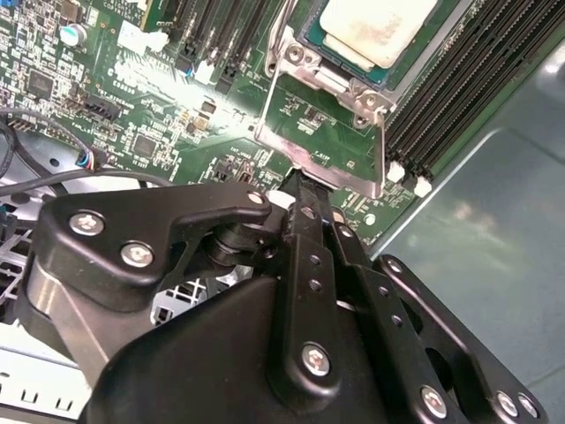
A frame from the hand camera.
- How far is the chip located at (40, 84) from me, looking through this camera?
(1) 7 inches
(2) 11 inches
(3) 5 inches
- 1
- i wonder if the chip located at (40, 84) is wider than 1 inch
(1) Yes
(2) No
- 2
